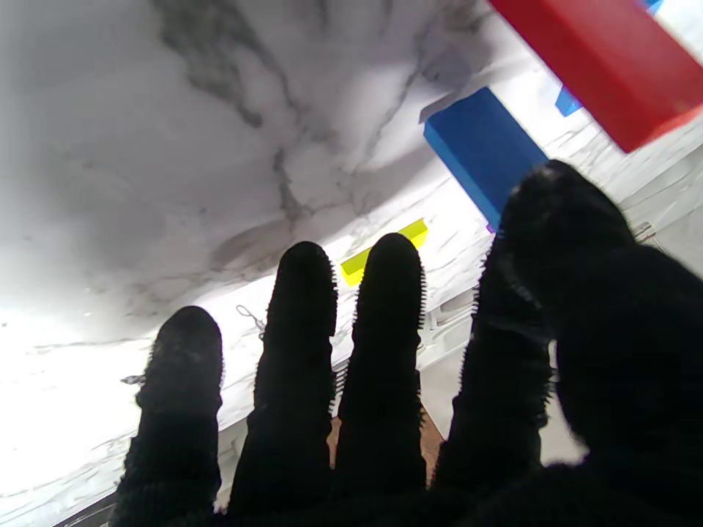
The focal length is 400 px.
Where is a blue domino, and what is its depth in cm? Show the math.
Location: (488, 151)
Opposite edges: (456, 178), (522, 128)
Span in pixels = √((522 - 456)² + (178 - 128)²) = 83 px
Real span ≈ 2.2 cm
Distance from the camera = focal length · real span / span in pixels = 400 · 2.2 / 83 = 10.6 cm
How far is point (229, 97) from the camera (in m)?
0.068
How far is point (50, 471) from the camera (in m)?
0.224
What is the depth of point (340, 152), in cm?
10.2
